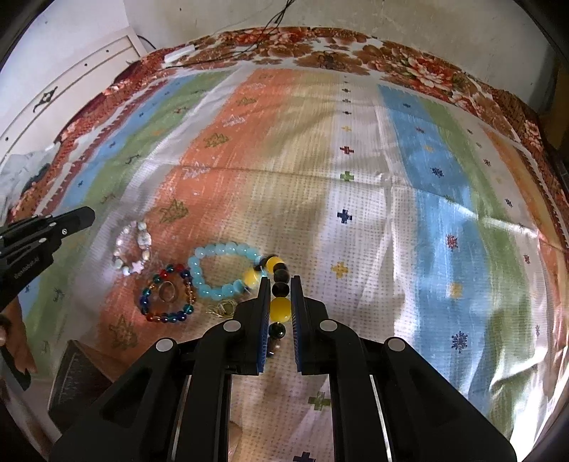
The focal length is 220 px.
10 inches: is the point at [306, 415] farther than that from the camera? No
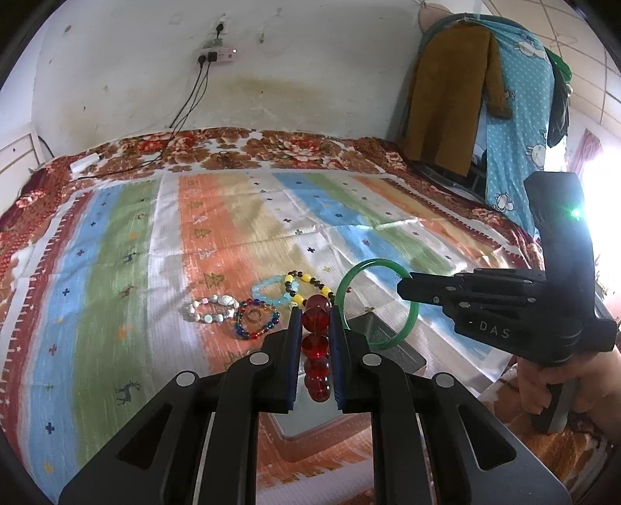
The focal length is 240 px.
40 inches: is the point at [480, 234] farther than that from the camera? No
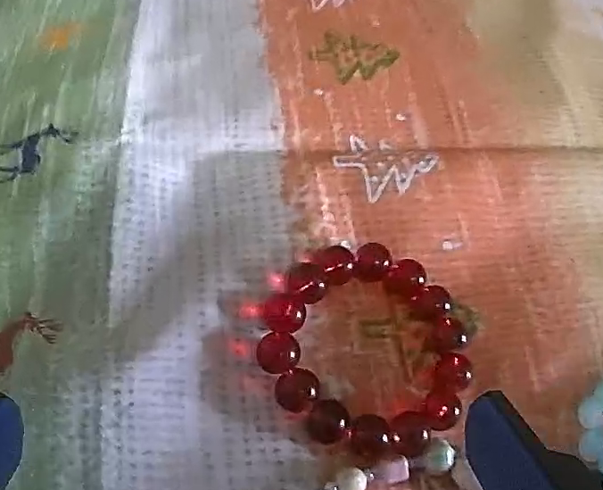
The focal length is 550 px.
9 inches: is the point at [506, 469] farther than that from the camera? No
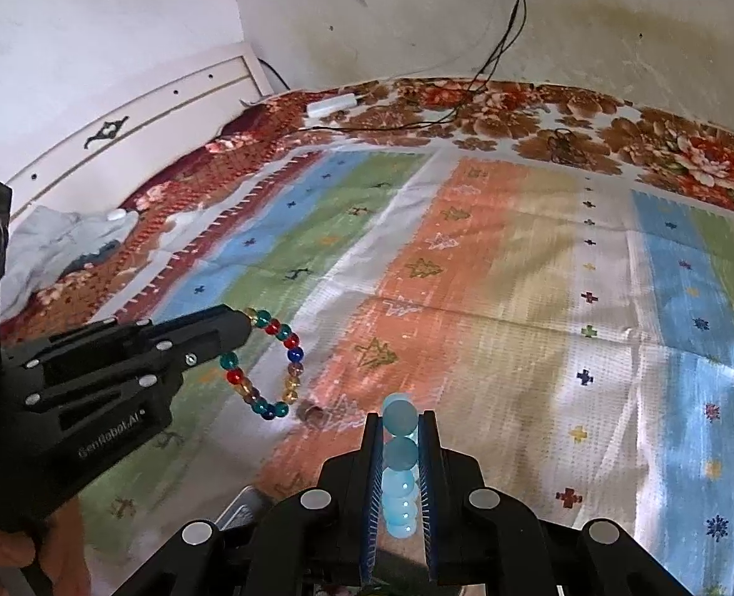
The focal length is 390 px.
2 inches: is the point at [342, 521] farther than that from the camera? Yes
